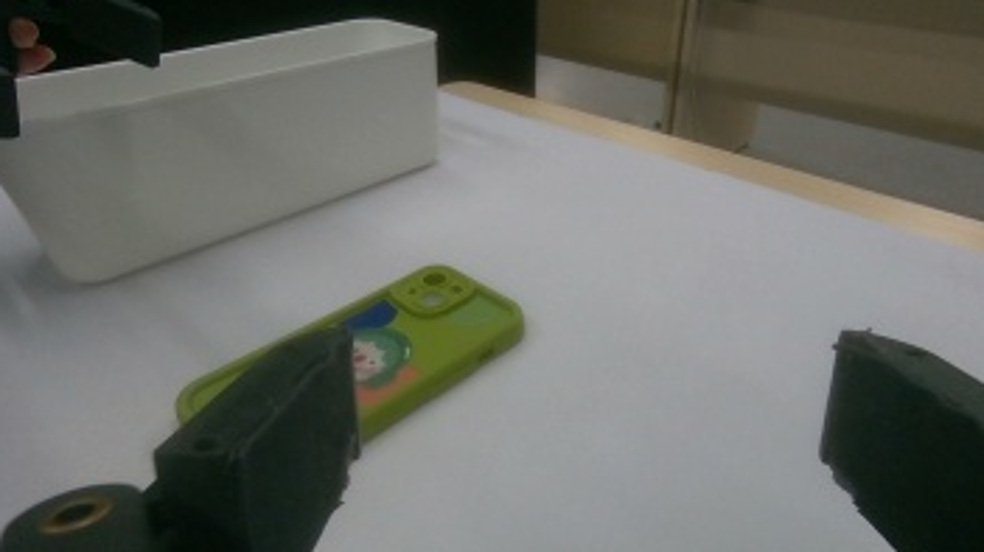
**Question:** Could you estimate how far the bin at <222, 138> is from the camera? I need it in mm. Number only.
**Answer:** 365

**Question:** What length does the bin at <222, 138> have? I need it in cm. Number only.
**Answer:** 26.3

